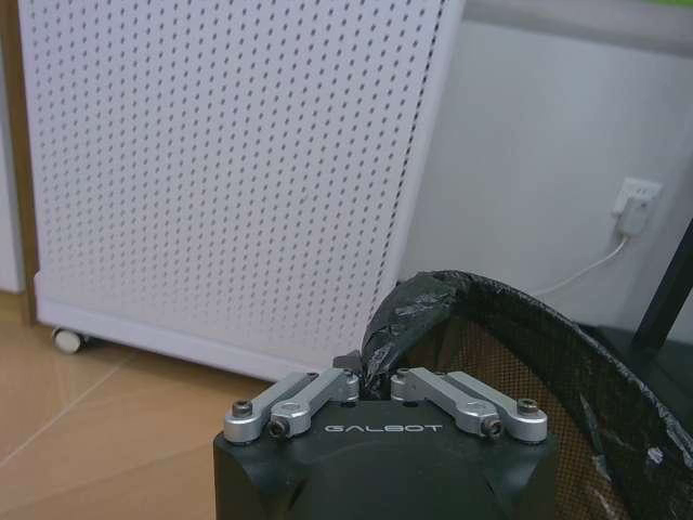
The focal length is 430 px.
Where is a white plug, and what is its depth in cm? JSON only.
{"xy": [631, 222], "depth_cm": 97.5}
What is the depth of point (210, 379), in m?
0.732
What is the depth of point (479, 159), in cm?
101.8
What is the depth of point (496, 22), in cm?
91.7
